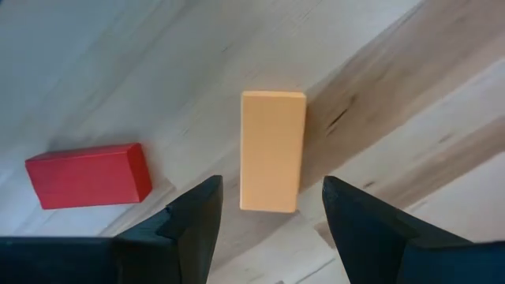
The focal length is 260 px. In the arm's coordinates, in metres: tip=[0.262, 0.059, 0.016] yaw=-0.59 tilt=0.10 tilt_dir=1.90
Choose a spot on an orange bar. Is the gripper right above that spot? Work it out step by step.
Orange bar: at (272, 150)
Spot straight below the gripper: (277, 171)
Gap right in the picture ≈ -0.003 m
Gap up in the picture ≈ 0.011 m
Picture right, in the arm's axes = (cos(yaw), sin(yaw)) = (cos(-0.59), sin(-0.59)) = (0.831, -0.556)
Picture up, in the arm's axes = (-sin(yaw), cos(yaw)) = (0.556, 0.831)
Move = gap right * picture right + gap up * picture up = -0.003 * (0.831, -0.556) + 0.011 * (0.556, 0.831) = (0.004, 0.011) m
Goal = tip + move = (0.262, 0.059) + (0.004, 0.011) = (0.266, 0.070) m
Length of the move = sqrt(0.004^2 + 0.011^2) = 0.012 m
Lined up (within 0.02 m)? 0.012 < 0.02, so yes
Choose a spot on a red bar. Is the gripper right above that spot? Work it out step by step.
Red bar: at (87, 175)
Spot straight below the gripper: (277, 171)
Gap right in the picture ≈ -0.101 m
Gap up in the picture ≈ -0.005 m
Picture right, in the arm's axes = (cos(yaw), sin(yaw)) = (cos(-0.59), sin(-0.59)) = (0.831, -0.556)
Picture up, in the arm's axes = (-sin(yaw), cos(yaw)) = (0.556, 0.831)
Move = gap right * picture right + gap up * picture up = -0.101 * (0.831, -0.556) + (-0.005) * (0.556, 0.831) = (-0.087, 0.052) m
Goal = tip + move = (0.262, 0.059) + (-0.087, 0.052) = (0.175, 0.111) m
Length of the move = sqrt((-0.087)^2 + 0.052^2) = 0.101 m
Lined up (within 0.02 m)? 0.101 >= 0.02, so no
